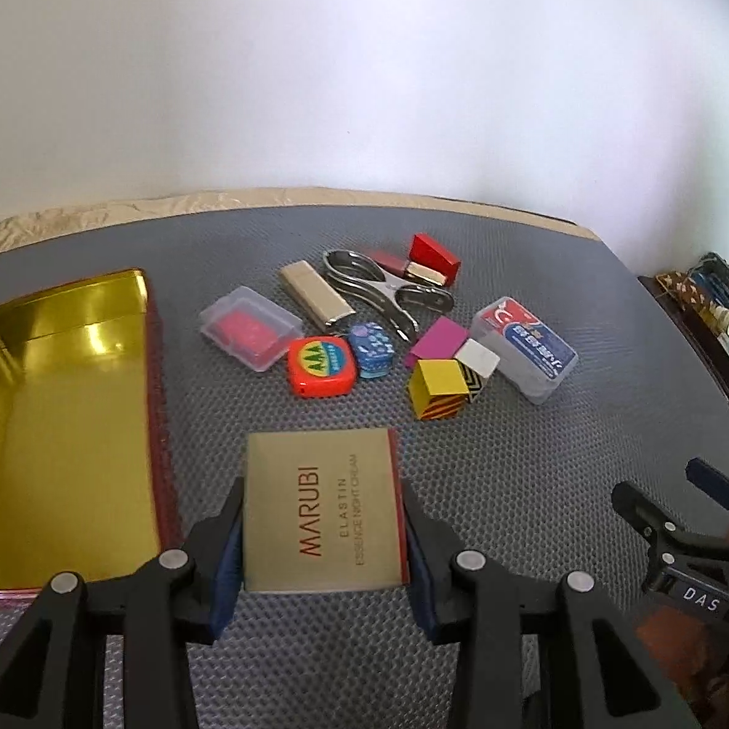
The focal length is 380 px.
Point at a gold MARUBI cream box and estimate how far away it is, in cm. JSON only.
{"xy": [321, 508], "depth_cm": 8.9}
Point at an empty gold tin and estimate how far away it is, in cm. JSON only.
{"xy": [39, 428], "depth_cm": 23.6}
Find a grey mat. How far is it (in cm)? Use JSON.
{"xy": [542, 454], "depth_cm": 26.5}
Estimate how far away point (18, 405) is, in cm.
24.7
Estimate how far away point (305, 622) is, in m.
0.18
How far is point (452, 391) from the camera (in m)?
0.25
